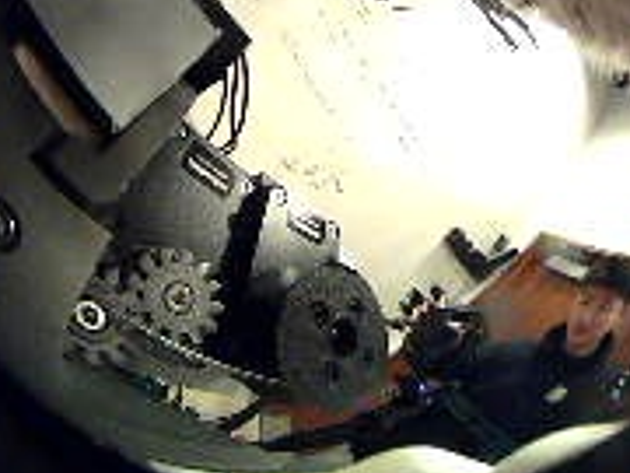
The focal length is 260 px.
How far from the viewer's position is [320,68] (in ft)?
3.272

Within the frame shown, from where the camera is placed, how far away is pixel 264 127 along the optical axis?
1.077m

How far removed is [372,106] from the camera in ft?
3.564

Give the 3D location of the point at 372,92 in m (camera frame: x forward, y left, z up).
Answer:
(1.062, -0.256, 0.597)

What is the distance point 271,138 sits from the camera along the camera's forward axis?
1.095 m

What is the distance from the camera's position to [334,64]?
39.19 inches

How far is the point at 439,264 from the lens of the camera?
144.0 cm

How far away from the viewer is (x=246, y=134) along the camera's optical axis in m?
1.082

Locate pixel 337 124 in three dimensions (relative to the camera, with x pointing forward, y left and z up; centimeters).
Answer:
(110.1, -9.4, 45.8)

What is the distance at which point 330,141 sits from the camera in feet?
3.693

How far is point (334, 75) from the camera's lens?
1014 millimetres
